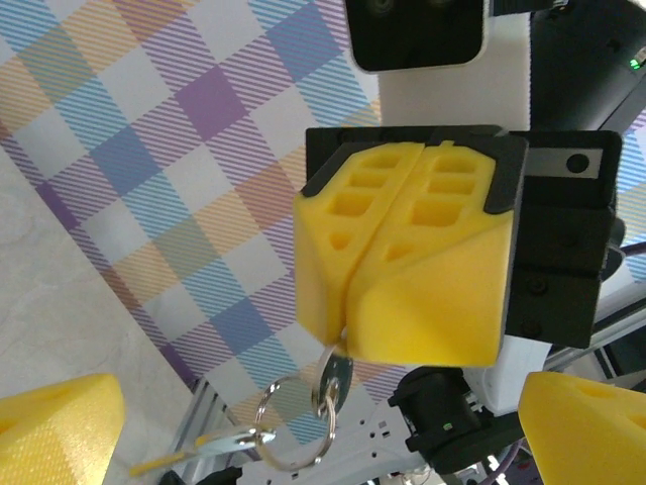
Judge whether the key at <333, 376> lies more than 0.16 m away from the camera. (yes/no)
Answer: No
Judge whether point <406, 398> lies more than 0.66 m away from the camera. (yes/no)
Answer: No
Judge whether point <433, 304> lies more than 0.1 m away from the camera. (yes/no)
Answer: No
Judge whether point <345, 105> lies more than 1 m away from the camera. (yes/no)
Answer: No
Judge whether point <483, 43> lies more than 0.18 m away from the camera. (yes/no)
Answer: No
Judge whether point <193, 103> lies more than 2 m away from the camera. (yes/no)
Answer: No
